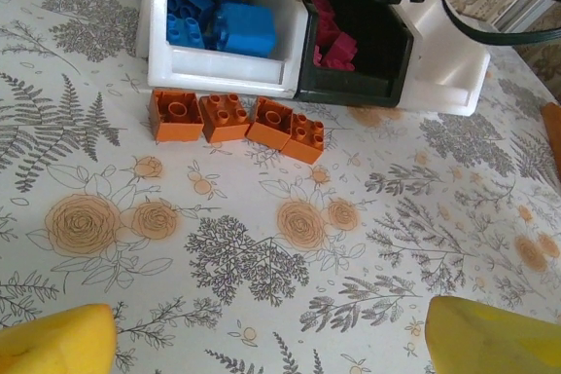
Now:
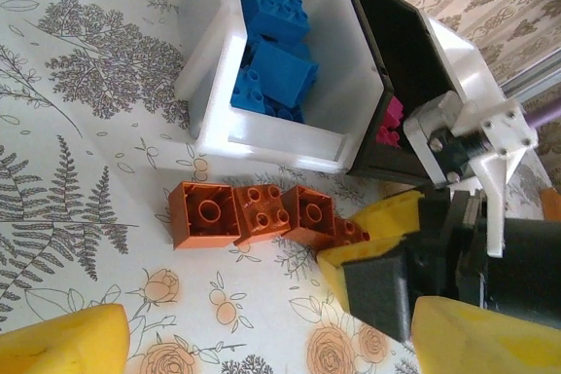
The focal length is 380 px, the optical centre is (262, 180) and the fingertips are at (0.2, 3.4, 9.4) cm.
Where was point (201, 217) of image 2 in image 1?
[170, 113]
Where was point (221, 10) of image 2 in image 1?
out of view
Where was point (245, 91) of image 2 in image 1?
[184, 33]
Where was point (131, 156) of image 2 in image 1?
[119, 85]
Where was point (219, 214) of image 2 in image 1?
[185, 111]
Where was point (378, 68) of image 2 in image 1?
out of view
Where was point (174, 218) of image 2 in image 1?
[153, 121]
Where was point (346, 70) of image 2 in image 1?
[279, 9]
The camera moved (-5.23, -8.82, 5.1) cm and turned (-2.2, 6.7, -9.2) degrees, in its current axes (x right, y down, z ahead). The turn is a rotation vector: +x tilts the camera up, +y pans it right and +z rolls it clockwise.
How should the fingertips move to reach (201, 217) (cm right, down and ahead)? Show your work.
Match in image 1: (170, 113)
Lens distortion: small
Corrected for the turn = (170, 113) rotated by (2.2, -6.7, 9.2) degrees = (134, 77)
Parallax in y = 77 - 217 = -140 px
Pixels from centre = 77 - 180 = -103 px
Depth = (focal length * move down - pixels from centre * move ahead) / parallax = (380 * (-8.82) - (-103) * 5.1) / (-140) = (-3351.6 - (-525.3)) / (-140) = -2826.3 / (-140) = 20.2 cm
Right of the camera = (x - centre x) * depth / focal length = (201 - 262) * 20.2 / 380 = -3.2 cm
Down from the camera = (y - centre y) * depth / focal length = (217 - 180) * 20.2 / 380 = 2.0 cm
From the fingertips = (right, down, depth) - fingertips = (-3.2, 2.0, 20.2) - (0.2, 3.4, 9.4) = (-3.4, -1.4, 10.8) cm
Is that point where the fingertips would close? no
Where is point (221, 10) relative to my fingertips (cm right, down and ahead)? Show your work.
Match in image 1: out of view, so can't triangulate
Depth ≈ 20.2 cm
Right of the camera = (x - centre x) * depth / focal length = (221 - 262) * 20.2 / 380 = -2.2 cm
Down from the camera = (y - centre y) * depth / focal length = (10 - 180) * 20.2 / 380 = -9.0 cm
From the fingertips = (right, down, depth) - fingertips = (-2.2, -9.0, 20.2) - (0.2, 3.4, 9.4) = (-2.4, -12.4, 10.8) cm
Is that point where the fingertips would close? no
